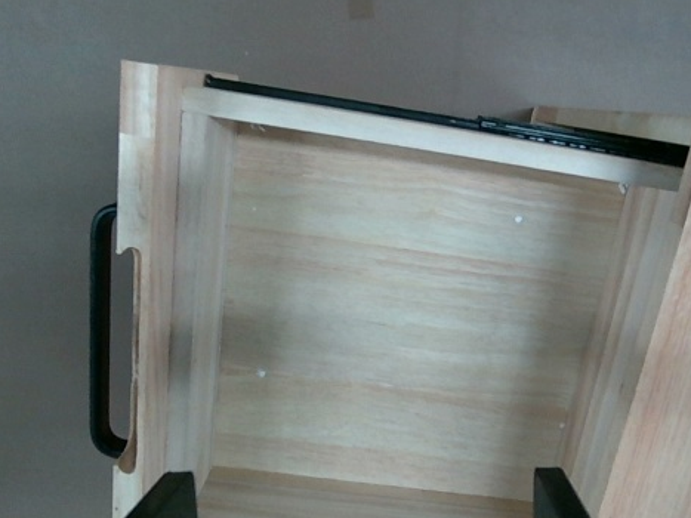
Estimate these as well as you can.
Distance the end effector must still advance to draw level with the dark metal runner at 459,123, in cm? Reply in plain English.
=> I'd say 18.3 centimeters.
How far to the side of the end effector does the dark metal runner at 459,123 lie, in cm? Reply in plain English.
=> For the dark metal runner at 459,123: 4.5 centimeters right.
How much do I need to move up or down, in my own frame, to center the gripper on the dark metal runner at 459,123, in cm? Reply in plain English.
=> That's 10.6 centimeters up, gripper frame.
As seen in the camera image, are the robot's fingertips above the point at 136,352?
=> No.
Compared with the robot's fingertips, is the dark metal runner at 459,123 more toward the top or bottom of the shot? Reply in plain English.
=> The dark metal runner at 459,123 is nearer the top of the shot than the robot's fingertips.
